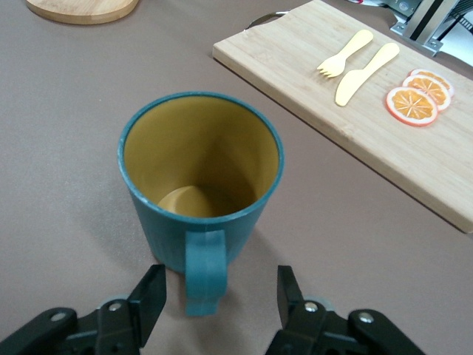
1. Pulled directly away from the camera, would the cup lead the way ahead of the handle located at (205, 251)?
yes
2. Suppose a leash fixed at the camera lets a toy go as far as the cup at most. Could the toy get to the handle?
yes
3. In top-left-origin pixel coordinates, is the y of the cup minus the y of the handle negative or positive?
negative
